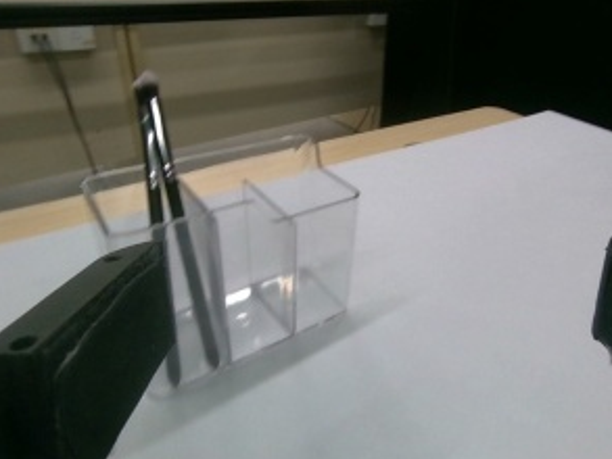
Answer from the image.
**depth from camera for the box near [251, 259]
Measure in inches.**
~8.8 in

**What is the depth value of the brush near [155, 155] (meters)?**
~0.228 m

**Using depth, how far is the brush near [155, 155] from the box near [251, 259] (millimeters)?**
~70 mm

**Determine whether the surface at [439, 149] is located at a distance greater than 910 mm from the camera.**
no

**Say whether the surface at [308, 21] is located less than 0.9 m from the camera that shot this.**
no

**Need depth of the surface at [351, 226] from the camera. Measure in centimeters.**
~25.3 cm

